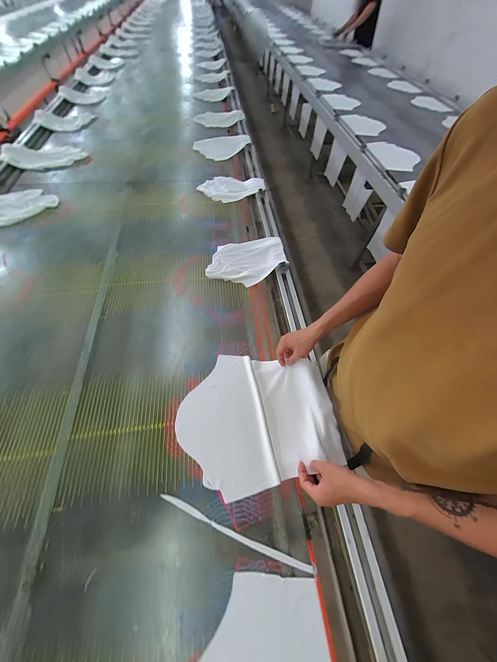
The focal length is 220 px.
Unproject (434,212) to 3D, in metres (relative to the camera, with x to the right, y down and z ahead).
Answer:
(0.210, -0.134, 0.248)

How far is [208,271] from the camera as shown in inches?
33.46

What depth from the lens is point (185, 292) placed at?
79.3cm

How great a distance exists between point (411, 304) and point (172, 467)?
57.8 cm

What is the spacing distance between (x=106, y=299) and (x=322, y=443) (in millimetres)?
826

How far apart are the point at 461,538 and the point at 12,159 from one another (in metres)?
2.21

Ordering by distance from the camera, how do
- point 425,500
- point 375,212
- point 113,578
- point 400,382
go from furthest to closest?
point 375,212
point 113,578
point 425,500
point 400,382

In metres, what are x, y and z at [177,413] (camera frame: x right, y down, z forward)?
(-0.188, 0.218, 0.579)

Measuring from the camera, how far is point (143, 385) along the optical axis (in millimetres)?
614

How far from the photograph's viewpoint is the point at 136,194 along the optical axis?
1.11m

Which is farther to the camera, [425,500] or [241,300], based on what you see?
[241,300]

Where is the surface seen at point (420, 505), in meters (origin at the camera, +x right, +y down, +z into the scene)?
(0.271, 0.277, 0.346)

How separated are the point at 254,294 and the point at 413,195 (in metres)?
0.55

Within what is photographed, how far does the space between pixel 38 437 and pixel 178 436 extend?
0.34 m

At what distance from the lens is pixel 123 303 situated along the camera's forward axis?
2.533ft

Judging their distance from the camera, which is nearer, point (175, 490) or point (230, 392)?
point (175, 490)

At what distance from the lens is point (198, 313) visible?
0.74 m

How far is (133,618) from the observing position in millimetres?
402

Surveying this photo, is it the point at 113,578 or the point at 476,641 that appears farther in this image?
the point at 476,641

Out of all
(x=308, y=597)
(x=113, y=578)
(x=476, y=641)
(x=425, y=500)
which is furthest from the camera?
(x=476, y=641)

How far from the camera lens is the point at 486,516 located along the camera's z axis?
0.30 meters

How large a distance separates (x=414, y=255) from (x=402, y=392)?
0.570 ft

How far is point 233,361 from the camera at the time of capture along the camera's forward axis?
0.67 meters
